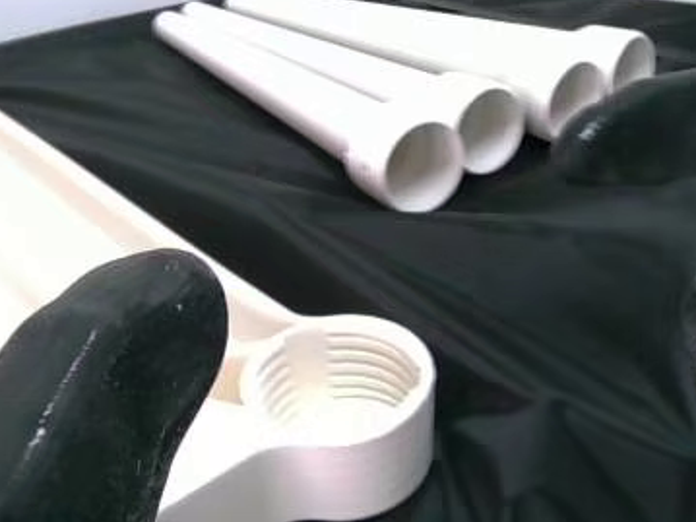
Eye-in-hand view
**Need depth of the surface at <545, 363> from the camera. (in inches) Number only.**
11.3

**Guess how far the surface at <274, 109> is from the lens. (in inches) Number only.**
18.4

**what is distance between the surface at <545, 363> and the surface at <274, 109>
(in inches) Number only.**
9.9

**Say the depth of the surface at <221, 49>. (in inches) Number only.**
21.6

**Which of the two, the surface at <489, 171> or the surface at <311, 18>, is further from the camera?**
surface at <311, 18>

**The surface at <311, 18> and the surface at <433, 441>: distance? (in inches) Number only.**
15.1

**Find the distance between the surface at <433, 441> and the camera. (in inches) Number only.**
10.5

